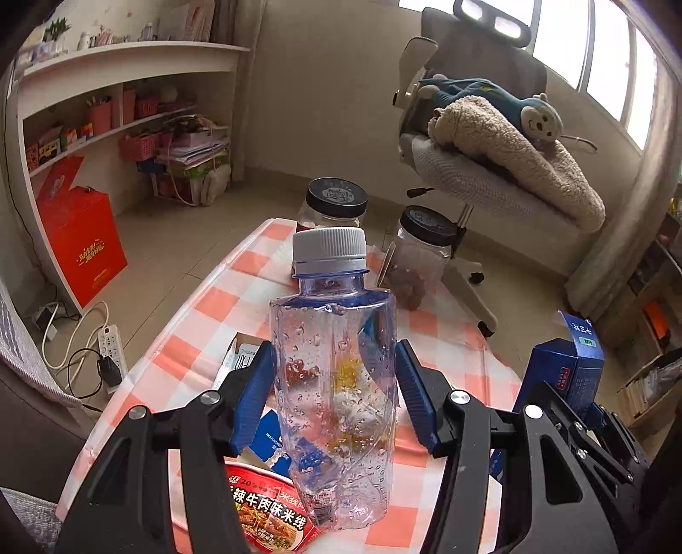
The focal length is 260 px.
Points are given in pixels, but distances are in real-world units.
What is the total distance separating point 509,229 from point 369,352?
1.451 m

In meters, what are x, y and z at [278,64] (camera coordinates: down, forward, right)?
(-1.020, 0.893, -0.269)

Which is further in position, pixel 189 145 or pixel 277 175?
pixel 277 175

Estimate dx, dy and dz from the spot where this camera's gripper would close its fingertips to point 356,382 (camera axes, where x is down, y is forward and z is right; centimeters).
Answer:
(0.4, -3.4, 0.8)

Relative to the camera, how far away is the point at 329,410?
3.72 inches

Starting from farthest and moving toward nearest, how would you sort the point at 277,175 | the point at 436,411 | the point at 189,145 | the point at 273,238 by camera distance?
the point at 277,175, the point at 189,145, the point at 273,238, the point at 436,411

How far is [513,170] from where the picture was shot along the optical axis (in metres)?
0.404

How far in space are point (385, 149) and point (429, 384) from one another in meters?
1.230

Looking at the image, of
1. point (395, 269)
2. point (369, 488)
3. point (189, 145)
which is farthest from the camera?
point (189, 145)

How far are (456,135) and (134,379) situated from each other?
66.7 cm

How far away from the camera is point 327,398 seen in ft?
0.310

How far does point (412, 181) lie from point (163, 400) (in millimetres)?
1266

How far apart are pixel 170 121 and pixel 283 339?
1275 mm

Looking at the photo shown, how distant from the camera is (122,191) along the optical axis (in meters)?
0.939

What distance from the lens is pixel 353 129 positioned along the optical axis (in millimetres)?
1068

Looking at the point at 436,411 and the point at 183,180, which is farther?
the point at 183,180

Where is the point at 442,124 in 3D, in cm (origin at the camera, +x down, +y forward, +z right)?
(-29.8, 40.0, 20.2)

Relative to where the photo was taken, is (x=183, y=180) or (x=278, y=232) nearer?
(x=278, y=232)

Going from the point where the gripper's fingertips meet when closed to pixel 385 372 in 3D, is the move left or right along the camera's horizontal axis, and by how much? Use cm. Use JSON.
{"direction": "right", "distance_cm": 2.1}

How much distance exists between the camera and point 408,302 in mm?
468

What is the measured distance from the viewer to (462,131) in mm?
388

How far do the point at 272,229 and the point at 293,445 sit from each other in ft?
1.716

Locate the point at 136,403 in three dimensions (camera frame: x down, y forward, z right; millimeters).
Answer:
(159, 243, -262)

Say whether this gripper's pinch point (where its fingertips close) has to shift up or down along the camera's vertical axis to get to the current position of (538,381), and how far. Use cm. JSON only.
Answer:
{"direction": "down", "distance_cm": 3.3}

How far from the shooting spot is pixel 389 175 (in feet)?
3.889

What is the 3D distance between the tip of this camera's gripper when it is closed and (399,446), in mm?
248

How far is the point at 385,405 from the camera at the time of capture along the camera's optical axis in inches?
4.00
